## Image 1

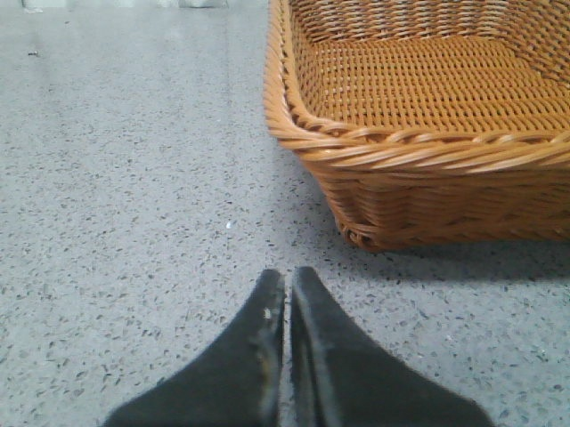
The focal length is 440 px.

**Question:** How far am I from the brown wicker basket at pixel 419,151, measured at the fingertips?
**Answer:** That's about 66 millimeters.

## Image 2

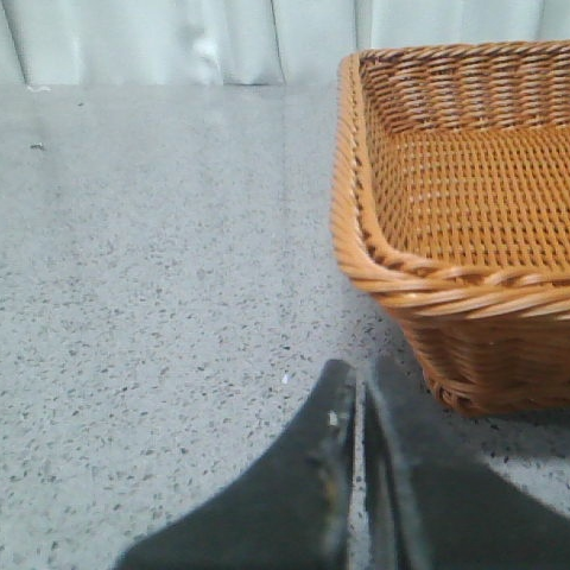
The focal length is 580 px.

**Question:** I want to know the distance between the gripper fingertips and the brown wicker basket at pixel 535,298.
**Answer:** That's about 59 millimeters.

